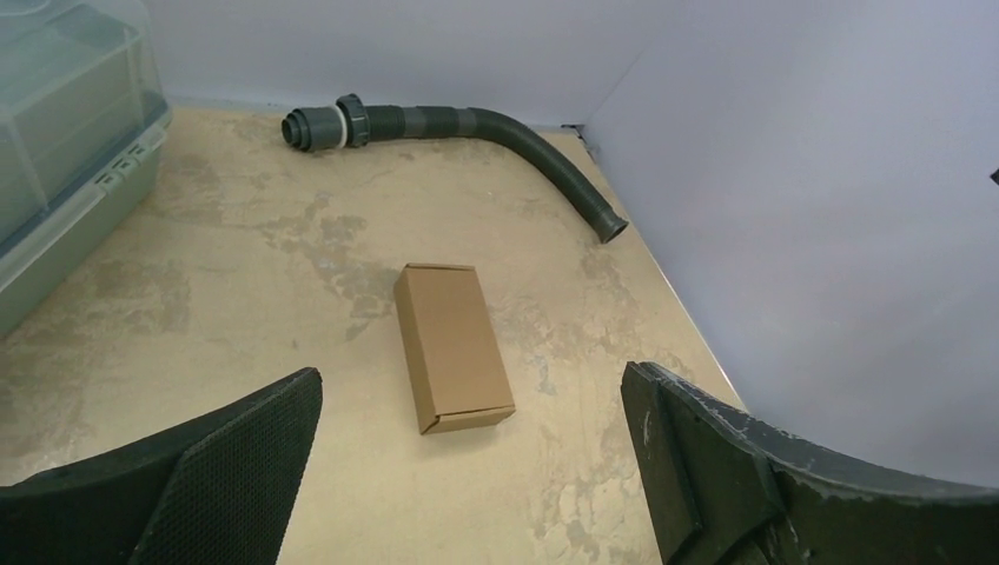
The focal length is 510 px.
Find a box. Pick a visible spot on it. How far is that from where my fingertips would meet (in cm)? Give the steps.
Where the fingertips would meet: at (479, 370), depth ≈ 14.8 cm
Box: at (463, 397), depth ≈ 51.5 cm
Forward = object depth - fingertip depth = 51.5 - 14.8 = 36.7 cm
Right of the fingertips ≈ -3.7 cm
Down from the fingertips ≈ 8.8 cm
Distance = √(forward² + right² + down²) = √(36.7² + (-3.7)² + 8.8²) = 37.9 cm
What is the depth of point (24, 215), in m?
0.34
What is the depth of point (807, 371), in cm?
77.7
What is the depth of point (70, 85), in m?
0.33
